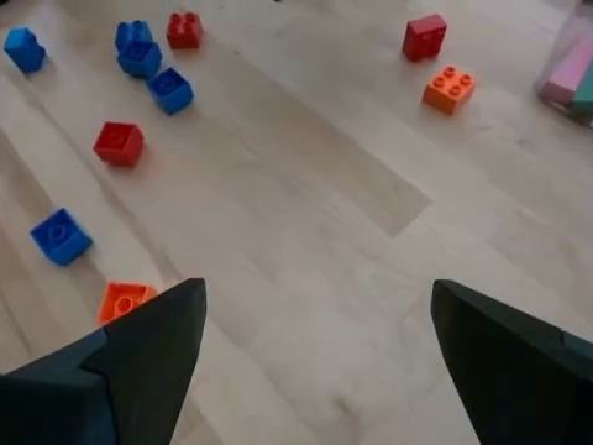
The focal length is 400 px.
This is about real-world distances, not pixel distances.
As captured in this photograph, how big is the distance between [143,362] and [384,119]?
0.343 m

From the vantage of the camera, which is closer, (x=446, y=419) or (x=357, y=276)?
(x=446, y=419)

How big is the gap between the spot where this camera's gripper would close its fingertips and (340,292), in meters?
0.192

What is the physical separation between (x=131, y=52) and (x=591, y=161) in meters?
0.438

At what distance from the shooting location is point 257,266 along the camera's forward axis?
0.310 m

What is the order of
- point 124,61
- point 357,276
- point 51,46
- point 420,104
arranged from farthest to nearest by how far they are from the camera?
point 51,46
point 124,61
point 420,104
point 357,276

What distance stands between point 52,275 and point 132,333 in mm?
300

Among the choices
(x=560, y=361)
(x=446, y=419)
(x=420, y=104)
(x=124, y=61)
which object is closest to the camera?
(x=560, y=361)

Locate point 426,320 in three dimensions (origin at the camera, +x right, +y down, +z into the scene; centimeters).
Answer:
(9.1, 6.9, 28.4)

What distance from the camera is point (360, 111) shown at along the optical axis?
0.378m

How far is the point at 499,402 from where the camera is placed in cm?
7.9

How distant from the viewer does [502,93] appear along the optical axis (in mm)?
377

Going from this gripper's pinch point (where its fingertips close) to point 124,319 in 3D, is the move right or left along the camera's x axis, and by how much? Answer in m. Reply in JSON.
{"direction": "left", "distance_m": 0.040}

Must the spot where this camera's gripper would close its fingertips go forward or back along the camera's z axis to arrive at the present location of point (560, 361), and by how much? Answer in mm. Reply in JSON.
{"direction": "back", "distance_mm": 45}

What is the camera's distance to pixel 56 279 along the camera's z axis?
314 mm

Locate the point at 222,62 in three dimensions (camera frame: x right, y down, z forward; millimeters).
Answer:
(-78, -169, 420)

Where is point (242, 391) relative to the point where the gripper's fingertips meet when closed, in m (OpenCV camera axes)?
(-0.043, 0.095, 0.159)

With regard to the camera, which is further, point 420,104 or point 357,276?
point 420,104

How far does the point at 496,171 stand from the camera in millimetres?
338

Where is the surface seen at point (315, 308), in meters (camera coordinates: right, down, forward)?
(0.014, 0.063, 0.293)

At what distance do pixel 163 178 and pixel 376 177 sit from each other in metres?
0.187

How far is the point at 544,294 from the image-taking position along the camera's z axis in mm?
288

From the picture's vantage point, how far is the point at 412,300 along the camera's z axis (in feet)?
0.957

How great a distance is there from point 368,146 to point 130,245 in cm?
22.1

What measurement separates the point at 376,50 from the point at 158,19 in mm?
255

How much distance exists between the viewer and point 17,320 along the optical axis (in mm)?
300

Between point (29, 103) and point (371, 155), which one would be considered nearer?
point (371, 155)
